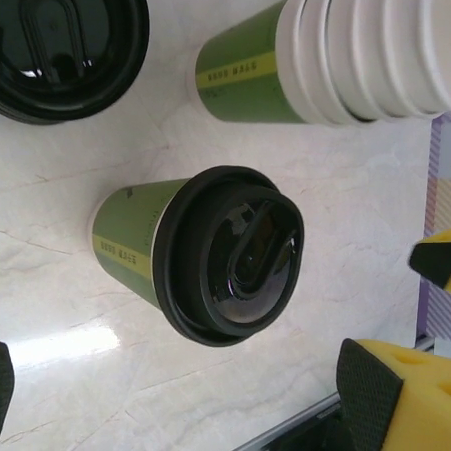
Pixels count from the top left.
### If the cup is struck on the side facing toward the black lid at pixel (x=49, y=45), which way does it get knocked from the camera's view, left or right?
right

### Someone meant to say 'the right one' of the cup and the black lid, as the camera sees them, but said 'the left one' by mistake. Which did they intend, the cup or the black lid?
the cup

